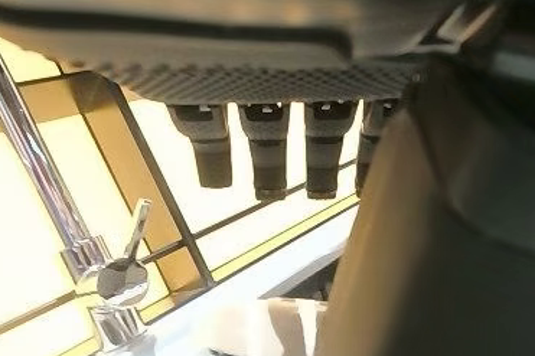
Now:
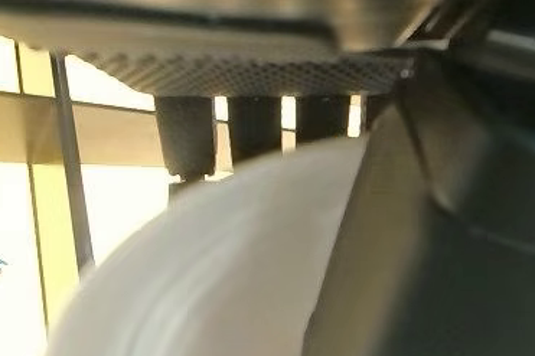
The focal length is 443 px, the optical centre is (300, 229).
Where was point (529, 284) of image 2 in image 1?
on the gripper
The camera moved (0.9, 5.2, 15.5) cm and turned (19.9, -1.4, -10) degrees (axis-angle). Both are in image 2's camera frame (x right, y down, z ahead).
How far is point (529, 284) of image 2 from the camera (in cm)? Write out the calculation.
Same point in image 1: it moves with the camera, so can't triangulate
Depth by eye ≈ 5.2 cm
